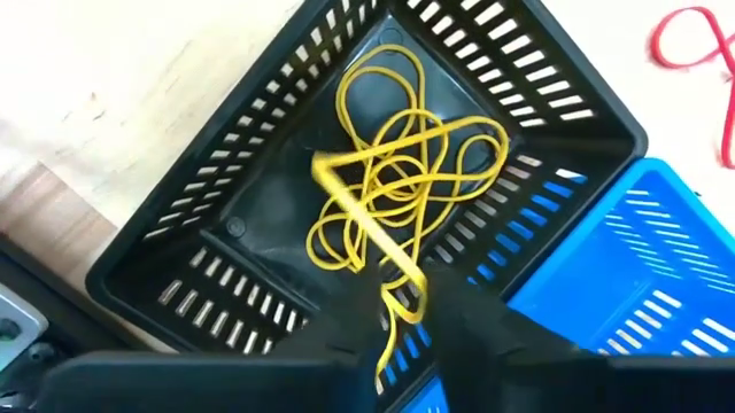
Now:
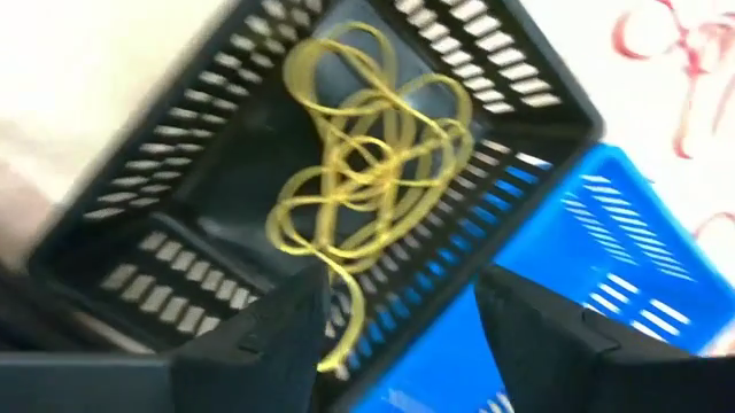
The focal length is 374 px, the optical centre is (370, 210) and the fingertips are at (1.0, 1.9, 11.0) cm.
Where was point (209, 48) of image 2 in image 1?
[260, 77]
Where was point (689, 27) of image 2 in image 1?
[729, 34]
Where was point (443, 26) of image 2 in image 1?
[476, 46]
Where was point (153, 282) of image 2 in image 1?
[198, 297]
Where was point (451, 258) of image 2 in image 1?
[487, 273]
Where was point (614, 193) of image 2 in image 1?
[657, 206]
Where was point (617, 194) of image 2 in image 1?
[659, 207]
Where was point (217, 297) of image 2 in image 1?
[260, 312]
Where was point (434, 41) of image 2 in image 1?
[469, 61]
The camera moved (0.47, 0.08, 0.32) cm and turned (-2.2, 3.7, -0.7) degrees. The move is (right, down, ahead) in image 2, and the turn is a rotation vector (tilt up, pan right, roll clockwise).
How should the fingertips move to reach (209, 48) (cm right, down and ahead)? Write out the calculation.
In image 1: (260, 77)
Lens distortion: small
Without the rotation = (260, 77) rotated by (2.2, -3.7, 0.7) degrees = (233, 56)
Shift in x = 233 - 209 = 24 px
Pixels from centre = 233 - 370 = -137 px
Depth = (focal length * move right - pixels from centre * move ahead) / shift = (374 * 0.47 - (-137) * 0.32) / 24 = (175.78 - (-43.84)) / 24 = 219.62 / 24 = 9.2 cm
Right of the camera = (x - centre x) * depth / focal length = (209 - 370) * 9.2 / 374 = -4.0 cm
Down from the camera = (y - centre y) * depth / focal length = (48 - 210) * 9.2 / 374 = -4.0 cm
Offset = (right, down, depth) - fingertips = (-4.0, -4.0, 9.2) - (1.0, 1.9, 11.0) = (-5.0, -5.9, -1.8) cm
Would closing now pinch that exact spot? no
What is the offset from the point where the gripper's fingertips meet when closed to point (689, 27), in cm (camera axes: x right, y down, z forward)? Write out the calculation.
In image 1: (729, 34)
Lens distortion: small
Without the rotation = (729, 34) rotated by (2.2, -3.7, 0.7) degrees = (693, 31)
Shift in x = 693 - 689 = 4 px, too small to triangulate
Depth ~ 17.6 cm
Right of the camera ~ 15.2 cm
Down from the camera ~ -8.7 cm
Offset = (right, down, depth) - fingertips = (15.2, -8.7, 17.6) - (1.0, 1.9, 11.0) = (14.2, -10.6, 6.6) cm
Would closing now pinch that exact spot? no
